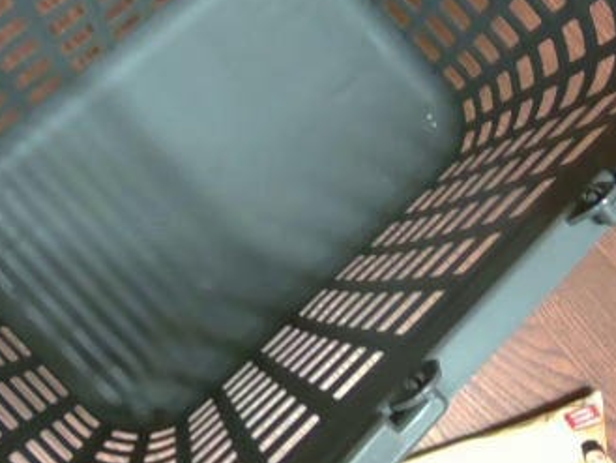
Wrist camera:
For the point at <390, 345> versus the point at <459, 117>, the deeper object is the point at <459, 117>.
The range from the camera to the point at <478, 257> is 9.8 inches.
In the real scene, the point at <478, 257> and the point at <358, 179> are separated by 9.4 inches, point to point.
